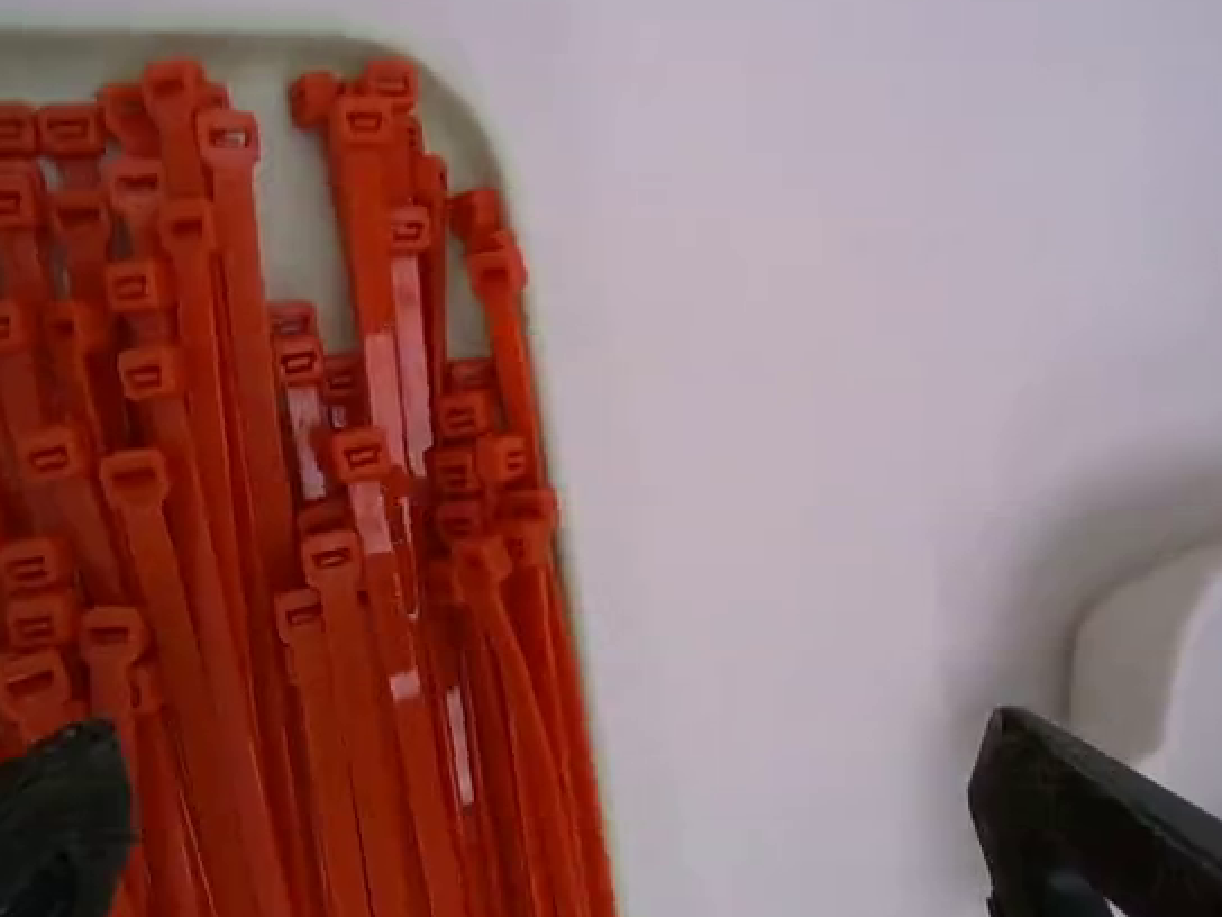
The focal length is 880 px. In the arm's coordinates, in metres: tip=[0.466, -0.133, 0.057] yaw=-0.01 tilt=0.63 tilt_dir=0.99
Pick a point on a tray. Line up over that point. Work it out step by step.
Tray: pixel (333, 259)
Spot straight below the gripper: (421, 662)
Offset right in the image ≈ -0.014 m
Offset up in the image ≈ 0.073 m
Image right, in the arm's axes = (cos(yaw), sin(yaw)) = (cos(-0.01), sin(-0.01)) = (1.000, -0.010)
Image up, in the arm's axes = (-sin(yaw), cos(yaw)) = (0.010, 1.000)
Move = offset right × image right + offset up × image up = -0.014 × (1.000, -0.010) + 0.073 × (0.010, 1.000) = (-0.013, 0.073) m
New position = tip + move = (0.466, -0.133) + (-0.013, 0.073) = (0.453, -0.060) m
Length of the move = √((-0.013)² + 0.073²) = 0.074 m
Lined up before the move (within 0.02 m)? 0.074 ≥ 0.02, so no
